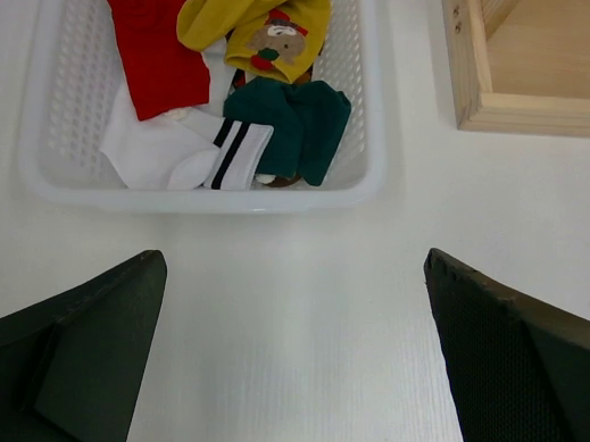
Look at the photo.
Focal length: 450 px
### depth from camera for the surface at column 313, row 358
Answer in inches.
Measured from the camera, the surface at column 313, row 358 is 15.2 in away.

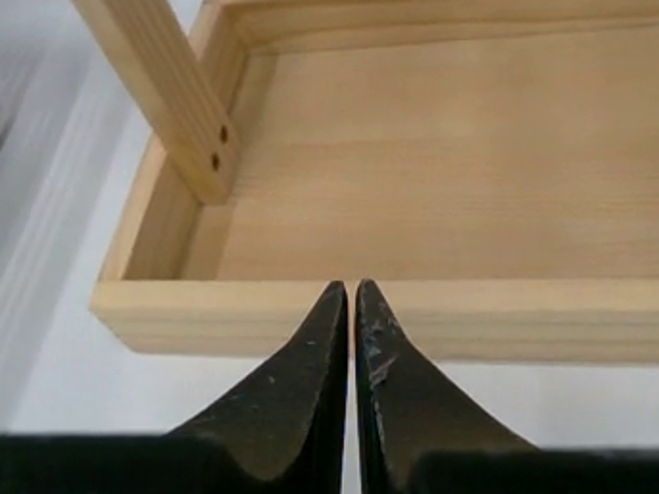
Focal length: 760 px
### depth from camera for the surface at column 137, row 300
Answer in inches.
Measured from the camera, the surface at column 137, row 300 is 14.3 in away.

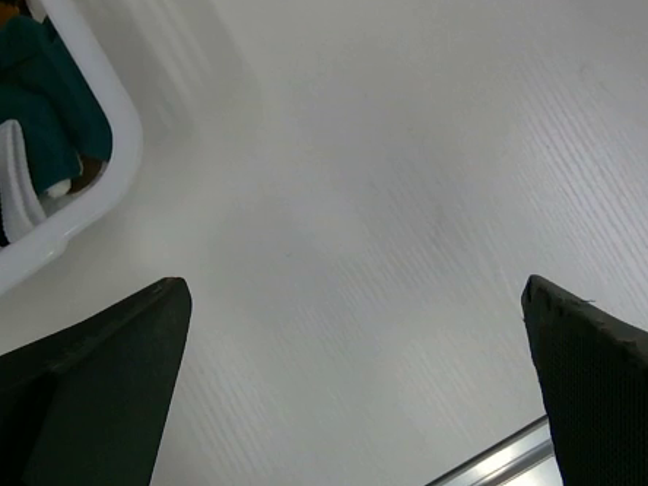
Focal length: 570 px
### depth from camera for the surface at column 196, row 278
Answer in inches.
Measured from the camera, the surface at column 196, row 278 is 14.4 in away.

